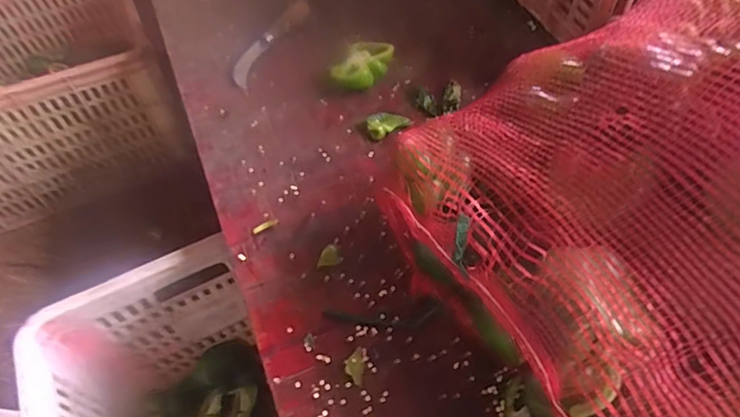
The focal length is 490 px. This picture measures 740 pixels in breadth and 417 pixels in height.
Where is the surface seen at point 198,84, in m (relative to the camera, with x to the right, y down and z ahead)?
(-0.249, -0.180, 0.731)

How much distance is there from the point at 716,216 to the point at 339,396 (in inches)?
12.43

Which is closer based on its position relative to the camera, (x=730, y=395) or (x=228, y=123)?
(x=730, y=395)

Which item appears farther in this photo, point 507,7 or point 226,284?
point 507,7

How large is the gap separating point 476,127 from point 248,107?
15.58 inches

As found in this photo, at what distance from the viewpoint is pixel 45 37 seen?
1526 millimetres

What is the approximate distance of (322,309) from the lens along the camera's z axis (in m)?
0.473

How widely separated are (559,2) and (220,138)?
1.612ft

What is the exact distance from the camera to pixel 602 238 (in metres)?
0.293

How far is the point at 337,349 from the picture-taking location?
448 millimetres

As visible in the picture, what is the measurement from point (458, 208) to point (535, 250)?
6.5cm

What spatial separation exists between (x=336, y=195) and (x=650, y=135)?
343mm

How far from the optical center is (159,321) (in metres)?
0.699

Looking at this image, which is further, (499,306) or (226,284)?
(226,284)

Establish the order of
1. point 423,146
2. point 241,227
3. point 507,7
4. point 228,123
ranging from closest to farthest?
point 423,146 → point 241,227 → point 228,123 → point 507,7

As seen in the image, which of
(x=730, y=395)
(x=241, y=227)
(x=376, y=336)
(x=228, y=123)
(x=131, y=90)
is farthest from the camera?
(x=131, y=90)

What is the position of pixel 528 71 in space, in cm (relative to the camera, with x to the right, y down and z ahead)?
(13.0, -11.2, 39.5)

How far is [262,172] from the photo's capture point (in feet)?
1.959

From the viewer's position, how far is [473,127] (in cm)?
38.7

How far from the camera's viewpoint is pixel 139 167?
1.179 m

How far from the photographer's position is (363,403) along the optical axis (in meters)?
0.421

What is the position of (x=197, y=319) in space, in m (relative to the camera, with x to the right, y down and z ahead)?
(-0.252, 0.164, 0.731)

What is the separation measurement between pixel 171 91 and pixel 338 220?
707 millimetres
